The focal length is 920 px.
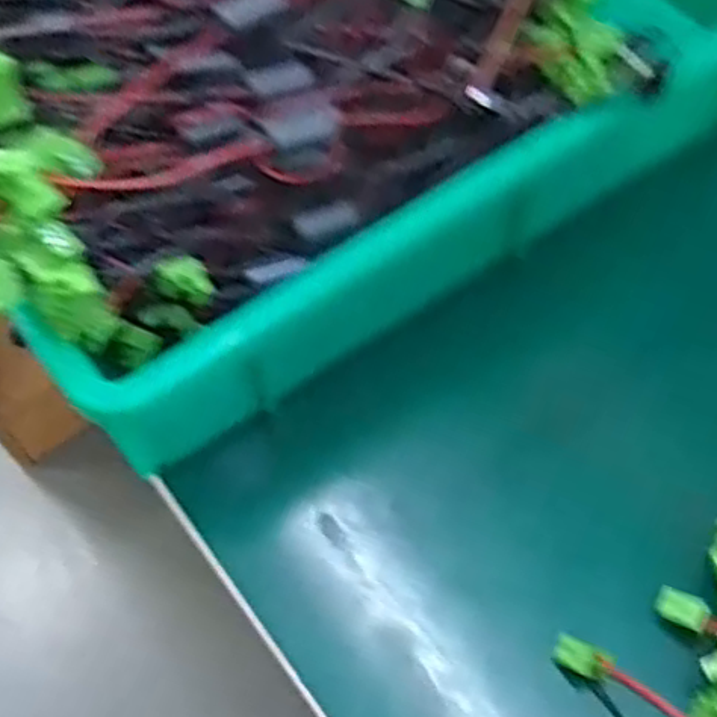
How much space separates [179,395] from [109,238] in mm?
69

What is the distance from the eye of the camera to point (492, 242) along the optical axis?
1.475 ft

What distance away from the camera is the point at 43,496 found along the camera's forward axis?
4.375 ft

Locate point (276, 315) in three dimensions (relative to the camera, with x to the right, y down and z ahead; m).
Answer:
(-0.032, -0.013, 0.373)

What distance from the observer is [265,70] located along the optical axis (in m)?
0.423

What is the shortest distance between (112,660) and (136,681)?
47 mm

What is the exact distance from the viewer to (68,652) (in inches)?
46.00

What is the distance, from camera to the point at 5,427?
1.273 metres

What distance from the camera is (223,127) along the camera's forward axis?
1.342ft

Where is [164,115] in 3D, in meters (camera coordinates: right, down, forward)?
(-0.077, -0.093, 0.395)

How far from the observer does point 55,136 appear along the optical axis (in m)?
0.371

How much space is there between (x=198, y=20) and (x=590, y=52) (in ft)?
0.551

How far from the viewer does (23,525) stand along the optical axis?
131.1 cm

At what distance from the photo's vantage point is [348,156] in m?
0.419

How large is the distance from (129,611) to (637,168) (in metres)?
0.919

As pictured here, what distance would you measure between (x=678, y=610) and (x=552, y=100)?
0.227 meters

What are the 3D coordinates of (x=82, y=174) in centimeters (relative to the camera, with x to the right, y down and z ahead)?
(-10.2, -6.4, 36.4)
